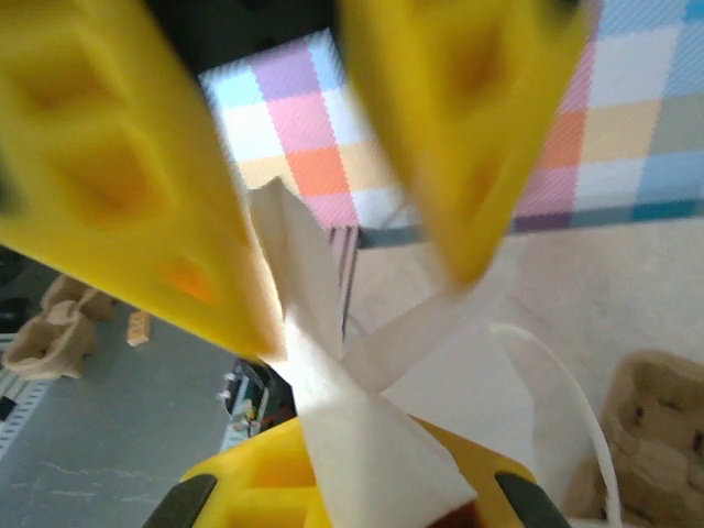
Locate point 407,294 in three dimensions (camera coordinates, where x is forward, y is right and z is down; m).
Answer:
(0.634, 0.089, 0.042)

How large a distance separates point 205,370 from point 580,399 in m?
0.48

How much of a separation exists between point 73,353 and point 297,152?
18.15 inches

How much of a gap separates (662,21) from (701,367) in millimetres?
388

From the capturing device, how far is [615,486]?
36.1 centimetres

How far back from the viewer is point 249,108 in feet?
2.09

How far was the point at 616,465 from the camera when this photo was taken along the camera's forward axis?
36.1 cm

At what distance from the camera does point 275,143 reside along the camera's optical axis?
674 mm

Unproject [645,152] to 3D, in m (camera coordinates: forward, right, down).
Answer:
(0.607, 0.423, -0.161)

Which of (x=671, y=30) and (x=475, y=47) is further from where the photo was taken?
(x=671, y=30)

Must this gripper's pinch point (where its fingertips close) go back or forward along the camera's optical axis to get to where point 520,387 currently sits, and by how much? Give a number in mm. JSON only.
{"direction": "forward", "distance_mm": 400}

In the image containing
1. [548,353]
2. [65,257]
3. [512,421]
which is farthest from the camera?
[548,353]

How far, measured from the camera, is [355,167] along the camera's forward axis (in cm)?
68.6

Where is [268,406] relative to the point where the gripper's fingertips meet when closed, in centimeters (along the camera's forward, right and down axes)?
(44.9, -9.9, 14.2)

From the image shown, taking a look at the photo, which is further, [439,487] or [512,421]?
[512,421]

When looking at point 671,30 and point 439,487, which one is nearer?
point 439,487

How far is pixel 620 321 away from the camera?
1.707 ft

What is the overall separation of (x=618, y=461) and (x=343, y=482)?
40.2cm

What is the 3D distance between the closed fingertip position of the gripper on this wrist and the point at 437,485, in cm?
3.6

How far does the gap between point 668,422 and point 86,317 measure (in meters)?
0.78

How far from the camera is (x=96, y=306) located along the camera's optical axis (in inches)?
28.12

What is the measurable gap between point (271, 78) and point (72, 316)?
47.5cm

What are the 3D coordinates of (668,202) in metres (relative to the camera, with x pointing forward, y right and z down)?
(0.660, 0.496, -0.097)

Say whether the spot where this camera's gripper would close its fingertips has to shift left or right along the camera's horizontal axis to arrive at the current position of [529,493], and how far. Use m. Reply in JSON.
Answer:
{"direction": "right", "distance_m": 0.023}

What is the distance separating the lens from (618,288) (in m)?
0.55

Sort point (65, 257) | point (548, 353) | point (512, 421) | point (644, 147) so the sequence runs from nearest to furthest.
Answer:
point (65, 257), point (512, 421), point (548, 353), point (644, 147)

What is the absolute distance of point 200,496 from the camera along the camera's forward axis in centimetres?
5.8
